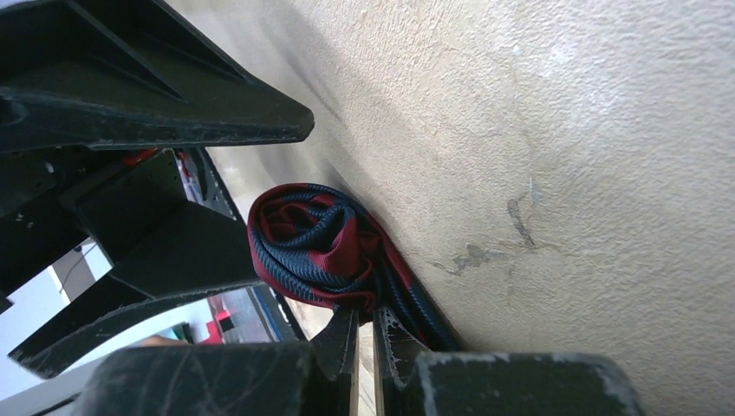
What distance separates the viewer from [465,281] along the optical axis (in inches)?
4.26

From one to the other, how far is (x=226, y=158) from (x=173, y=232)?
0.157m

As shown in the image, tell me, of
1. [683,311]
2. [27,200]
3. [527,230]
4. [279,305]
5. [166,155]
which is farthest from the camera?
[279,305]

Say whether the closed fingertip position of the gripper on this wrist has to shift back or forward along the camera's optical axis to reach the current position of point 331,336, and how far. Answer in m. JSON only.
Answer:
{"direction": "back", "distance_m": 0.048}

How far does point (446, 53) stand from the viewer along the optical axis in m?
0.085

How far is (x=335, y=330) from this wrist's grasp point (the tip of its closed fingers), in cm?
4.5

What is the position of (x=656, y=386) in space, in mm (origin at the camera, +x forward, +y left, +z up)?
(70, -53, -33)

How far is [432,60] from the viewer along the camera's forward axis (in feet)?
0.294

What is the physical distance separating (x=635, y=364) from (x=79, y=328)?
0.197m

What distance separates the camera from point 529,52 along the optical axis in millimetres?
69

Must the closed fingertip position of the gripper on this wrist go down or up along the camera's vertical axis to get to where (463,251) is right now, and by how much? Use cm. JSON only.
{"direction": "up", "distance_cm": 2.5}

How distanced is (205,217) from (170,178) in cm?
2.7

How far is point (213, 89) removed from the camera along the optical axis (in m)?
0.124

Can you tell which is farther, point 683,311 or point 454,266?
point 454,266

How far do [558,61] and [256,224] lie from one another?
0.107 m

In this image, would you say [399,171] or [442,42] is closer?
[442,42]

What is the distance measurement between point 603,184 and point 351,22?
83 mm

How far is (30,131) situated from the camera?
0.101 m

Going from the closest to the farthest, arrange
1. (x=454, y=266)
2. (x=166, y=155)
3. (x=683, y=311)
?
(x=683, y=311)
(x=454, y=266)
(x=166, y=155)

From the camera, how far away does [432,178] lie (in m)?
0.105

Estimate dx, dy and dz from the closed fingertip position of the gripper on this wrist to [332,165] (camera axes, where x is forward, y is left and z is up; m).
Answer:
(0.010, 0.015, 0.055)

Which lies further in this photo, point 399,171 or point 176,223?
point 176,223

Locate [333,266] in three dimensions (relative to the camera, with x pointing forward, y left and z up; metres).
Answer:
(0.121, 0.013, -0.017)

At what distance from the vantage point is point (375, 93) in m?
0.113

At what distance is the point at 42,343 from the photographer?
153 millimetres

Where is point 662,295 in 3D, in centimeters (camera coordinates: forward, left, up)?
(6.4, -4.9, -1.4)
